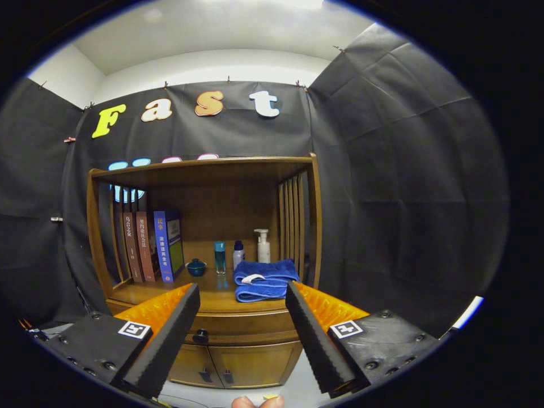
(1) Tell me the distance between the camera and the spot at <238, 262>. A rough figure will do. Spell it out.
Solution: Fifty-nine centimetres.
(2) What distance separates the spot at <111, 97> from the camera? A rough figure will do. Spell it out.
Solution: Eighty-one centimetres.
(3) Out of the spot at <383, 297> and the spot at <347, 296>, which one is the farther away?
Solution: The spot at <347, 296>.
